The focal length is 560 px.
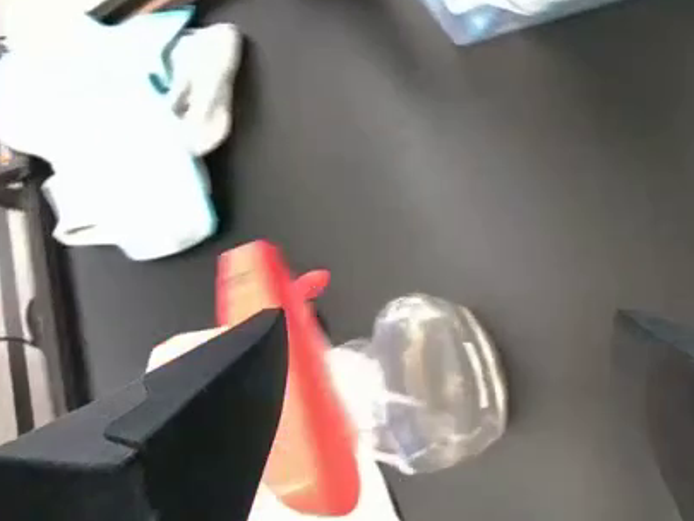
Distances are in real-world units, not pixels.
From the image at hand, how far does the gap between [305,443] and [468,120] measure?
0.343 meters

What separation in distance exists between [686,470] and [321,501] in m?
0.115

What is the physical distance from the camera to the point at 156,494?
6.4 centimetres

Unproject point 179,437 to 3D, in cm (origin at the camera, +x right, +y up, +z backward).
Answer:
(-2.0, -2.1, -6.8)

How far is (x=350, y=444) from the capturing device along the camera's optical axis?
0.590 feet

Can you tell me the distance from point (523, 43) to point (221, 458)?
44.0 centimetres

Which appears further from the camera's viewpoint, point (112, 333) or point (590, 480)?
point (112, 333)

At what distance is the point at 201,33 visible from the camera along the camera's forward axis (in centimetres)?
53.6

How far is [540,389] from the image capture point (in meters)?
0.384

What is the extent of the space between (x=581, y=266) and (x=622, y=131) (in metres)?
0.106

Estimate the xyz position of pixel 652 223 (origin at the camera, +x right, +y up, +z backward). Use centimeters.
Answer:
(21.5, 2.6, -37.0)

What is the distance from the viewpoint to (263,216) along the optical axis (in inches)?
20.32

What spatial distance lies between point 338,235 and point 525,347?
18.1 centimetres

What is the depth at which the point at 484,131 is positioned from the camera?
437 millimetres

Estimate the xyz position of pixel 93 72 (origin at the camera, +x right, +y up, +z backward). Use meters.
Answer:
(-0.245, 0.183, -0.561)

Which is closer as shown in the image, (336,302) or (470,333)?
(470,333)

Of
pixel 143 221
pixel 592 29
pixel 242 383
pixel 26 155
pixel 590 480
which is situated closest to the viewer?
pixel 242 383

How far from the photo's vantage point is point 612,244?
0.379 m

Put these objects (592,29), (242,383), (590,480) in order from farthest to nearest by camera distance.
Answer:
1. (592,29)
2. (590,480)
3. (242,383)

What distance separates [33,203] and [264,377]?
0.632m

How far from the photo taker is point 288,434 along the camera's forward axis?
16.8cm

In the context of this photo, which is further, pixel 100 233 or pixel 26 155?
pixel 26 155

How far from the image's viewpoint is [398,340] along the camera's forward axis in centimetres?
31.4
